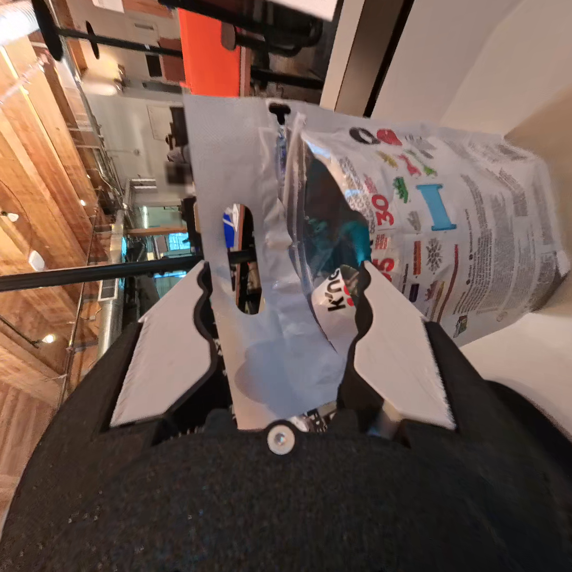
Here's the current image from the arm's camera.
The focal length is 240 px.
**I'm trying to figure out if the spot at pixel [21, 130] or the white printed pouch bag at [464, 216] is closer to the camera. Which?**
That's the white printed pouch bag at [464, 216].

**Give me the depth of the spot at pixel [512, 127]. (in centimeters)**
Roughly 23.8 centimeters from the viewpoint.

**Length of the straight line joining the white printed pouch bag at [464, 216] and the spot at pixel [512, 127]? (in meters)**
I get 0.167 meters.

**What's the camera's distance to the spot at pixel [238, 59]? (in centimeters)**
Depth: 128.5 centimeters.

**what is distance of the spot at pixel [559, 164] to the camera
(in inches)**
It's about 8.4 inches away.

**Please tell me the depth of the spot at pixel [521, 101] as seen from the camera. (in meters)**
0.229 meters or so.

